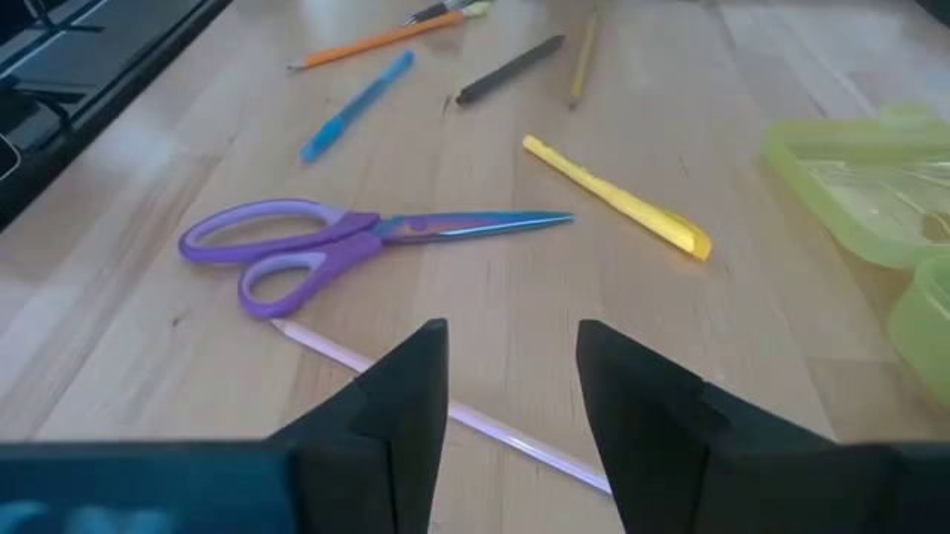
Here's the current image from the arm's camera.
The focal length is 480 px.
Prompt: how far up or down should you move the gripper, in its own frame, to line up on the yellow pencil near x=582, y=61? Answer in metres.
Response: up: 0.077

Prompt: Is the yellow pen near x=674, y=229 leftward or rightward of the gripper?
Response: right

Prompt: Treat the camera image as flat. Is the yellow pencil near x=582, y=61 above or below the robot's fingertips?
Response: Above.

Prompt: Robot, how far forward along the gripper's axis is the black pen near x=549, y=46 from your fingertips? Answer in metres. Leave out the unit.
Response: 0.357

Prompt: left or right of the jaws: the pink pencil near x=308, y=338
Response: left

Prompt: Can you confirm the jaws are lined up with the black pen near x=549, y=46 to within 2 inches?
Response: No.

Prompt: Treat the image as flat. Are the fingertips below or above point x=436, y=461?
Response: Above.

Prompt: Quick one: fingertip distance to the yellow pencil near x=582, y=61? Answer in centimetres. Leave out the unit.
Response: 35.5

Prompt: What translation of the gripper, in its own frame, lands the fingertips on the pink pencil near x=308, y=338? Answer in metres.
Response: left: 0.087; down: 0.052; forward: 0.098

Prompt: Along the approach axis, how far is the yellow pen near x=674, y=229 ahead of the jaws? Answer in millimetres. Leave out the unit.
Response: 157

